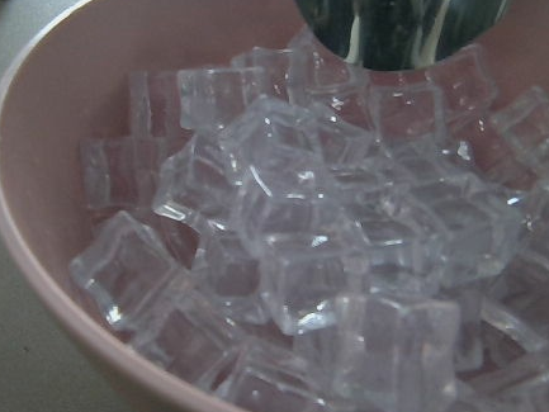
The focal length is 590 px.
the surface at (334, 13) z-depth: 177 mm.
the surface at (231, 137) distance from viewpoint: 199 mm.
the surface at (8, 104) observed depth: 146 mm.
